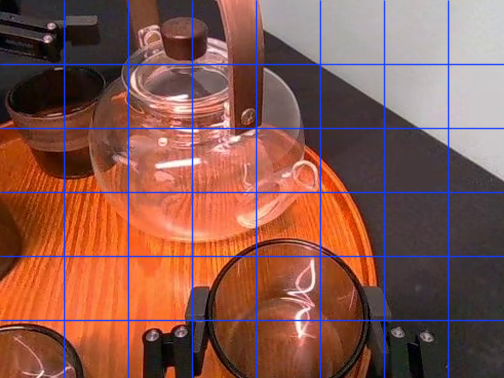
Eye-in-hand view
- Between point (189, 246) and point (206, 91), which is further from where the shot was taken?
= point (189, 246)
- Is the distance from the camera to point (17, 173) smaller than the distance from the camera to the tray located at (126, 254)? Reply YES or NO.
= NO
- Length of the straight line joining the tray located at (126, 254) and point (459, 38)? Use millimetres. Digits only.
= 298
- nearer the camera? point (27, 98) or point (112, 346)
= point (112, 346)
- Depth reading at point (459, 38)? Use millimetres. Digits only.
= 309
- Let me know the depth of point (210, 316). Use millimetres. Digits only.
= 167
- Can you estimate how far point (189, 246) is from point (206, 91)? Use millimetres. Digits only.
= 102
